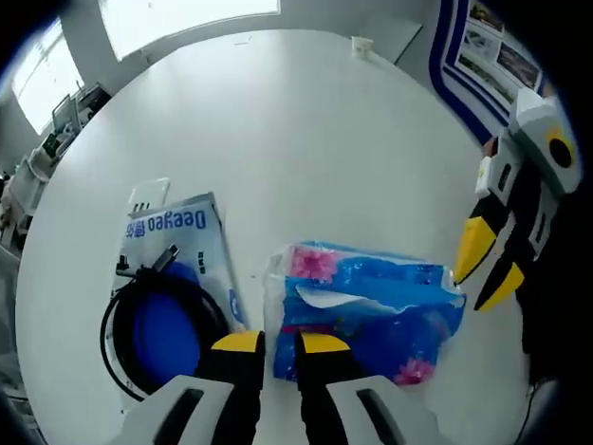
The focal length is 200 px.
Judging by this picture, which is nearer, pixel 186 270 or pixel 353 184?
pixel 186 270

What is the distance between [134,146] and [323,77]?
0.393 metres

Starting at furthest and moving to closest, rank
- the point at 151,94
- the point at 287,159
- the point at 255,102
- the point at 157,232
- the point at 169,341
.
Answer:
the point at 151,94
the point at 255,102
the point at 287,159
the point at 157,232
the point at 169,341

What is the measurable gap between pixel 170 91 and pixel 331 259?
57.7 cm

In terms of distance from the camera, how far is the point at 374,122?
0.249 meters

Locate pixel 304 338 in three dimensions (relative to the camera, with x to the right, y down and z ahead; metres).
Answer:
(0.004, 0.057, 0.087)

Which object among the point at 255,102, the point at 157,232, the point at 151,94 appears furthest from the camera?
the point at 151,94

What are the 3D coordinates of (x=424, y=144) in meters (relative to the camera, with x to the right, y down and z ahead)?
(0.184, -0.115, 0.231)

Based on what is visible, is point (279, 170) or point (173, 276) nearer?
point (173, 276)

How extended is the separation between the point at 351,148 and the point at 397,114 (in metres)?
0.140

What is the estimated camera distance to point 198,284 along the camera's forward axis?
0.497 feet

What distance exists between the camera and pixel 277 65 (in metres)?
0.374

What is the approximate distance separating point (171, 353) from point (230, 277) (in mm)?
94

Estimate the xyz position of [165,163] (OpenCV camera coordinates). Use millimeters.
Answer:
(-183, -86, 232)

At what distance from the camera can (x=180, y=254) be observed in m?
0.160

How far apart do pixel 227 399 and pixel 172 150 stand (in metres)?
0.306

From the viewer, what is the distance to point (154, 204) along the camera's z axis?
20.1 cm

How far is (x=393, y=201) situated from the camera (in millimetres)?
188

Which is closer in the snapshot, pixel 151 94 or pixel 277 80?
pixel 277 80

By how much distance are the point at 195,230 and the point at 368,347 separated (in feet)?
0.563

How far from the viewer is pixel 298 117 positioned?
0.833ft

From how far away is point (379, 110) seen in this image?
26.7 cm

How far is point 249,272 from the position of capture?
0.162 m
